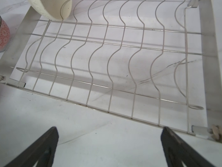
How should the TCP move, along its own three axes, to reach the dish rack at (213, 64)? (Unit: centimetres) Answer in a sentence.
Reaching the dish rack at (213, 64) means the fingers travel 15.0 cm right, 2.9 cm up and 7.4 cm forward.
